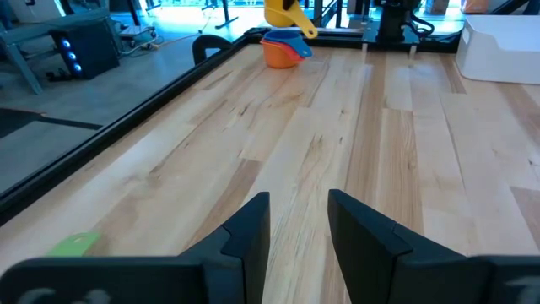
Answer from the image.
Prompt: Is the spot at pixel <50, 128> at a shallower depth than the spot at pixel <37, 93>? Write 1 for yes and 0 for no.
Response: 1

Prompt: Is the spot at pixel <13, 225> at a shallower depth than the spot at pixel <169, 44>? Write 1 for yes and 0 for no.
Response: 1

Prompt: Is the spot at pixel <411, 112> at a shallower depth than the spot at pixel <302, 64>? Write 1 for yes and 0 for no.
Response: 1

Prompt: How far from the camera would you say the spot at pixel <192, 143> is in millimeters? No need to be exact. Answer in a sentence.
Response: The spot at pixel <192, 143> appears at a camera distance of 396 mm.

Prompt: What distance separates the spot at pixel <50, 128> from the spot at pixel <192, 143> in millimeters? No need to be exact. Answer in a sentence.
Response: The distance from the spot at pixel <50, 128> to the spot at pixel <192, 143> is 2635 mm.

